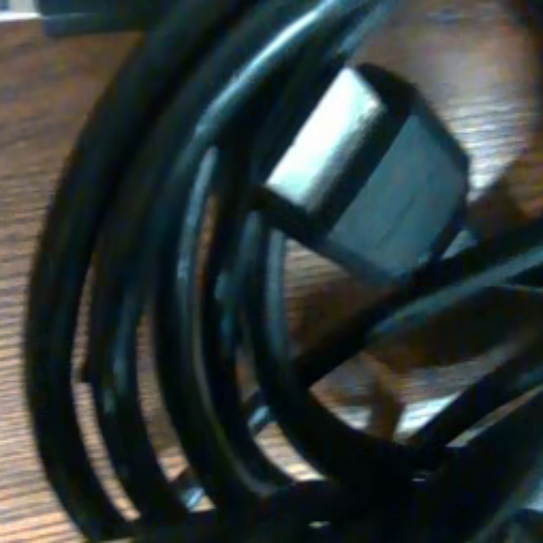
Question: Estimate the plug at column 366, row 187's real width, not how big it looks in the image.
Answer: 2.0 cm

Question: Give me the range from the camera to the plug at column 366, row 187.
A: 4.3 cm
B: 7.5 cm
C: 13.3 cm
D: 2.4 cm
Answer: B

